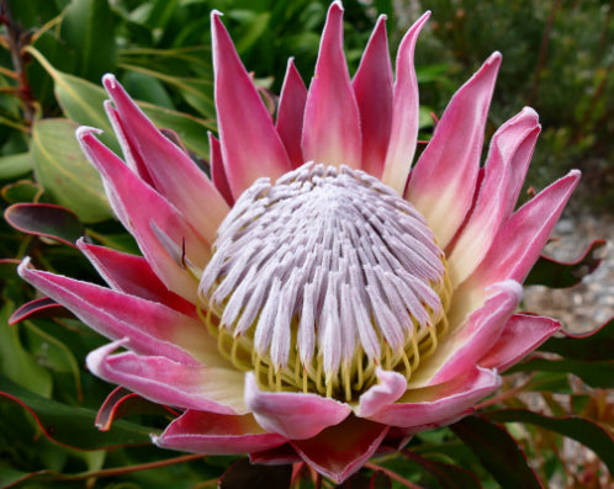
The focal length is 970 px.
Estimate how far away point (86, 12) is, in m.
0.419
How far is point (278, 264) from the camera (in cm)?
29.6
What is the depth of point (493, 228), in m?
0.287
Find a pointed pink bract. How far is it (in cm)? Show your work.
Pixel: (453, 157)
Opposite edges: (440, 245), (495, 53)
Apparent span = √((495 − 440)² + (245 − 53)²) = 200 px
Physical span ≈ 6.5 cm
Distance = focal length × physical span / apparent span = 970 × 6.5 / 200 = 31.5 cm
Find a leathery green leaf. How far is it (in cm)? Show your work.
Pixel: (95, 116)
Opposite edges: (26, 49), (206, 141)
Apparent span = √((206 − 26)² + (141 − 49)²) = 202 px
Physical span ≈ 8.0 cm
Distance = focal length × physical span / apparent span = 970 × 8.0 / 202 = 38.4 cm
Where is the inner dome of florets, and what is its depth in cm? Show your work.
Pixel: (324, 283)
Opposite edges: (204, 274), (448, 291)
Apparent span = √((448 − 204)² + (291 − 274)²) = 245 px
Physical span ≈ 7.6 cm
Distance = focal length × physical span / apparent span = 970 × 7.6 / 245 = 30.1 cm
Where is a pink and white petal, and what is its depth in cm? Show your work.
Pixel: (128, 318)
Opposite edges: (17, 269), (227, 362)
Apparent span = √((227 − 17)² + (362 − 269)²) = 230 px
Physical span ≈ 6.6 cm
Distance = focal length × physical span / apparent span = 970 × 6.6 / 230 = 27.8 cm
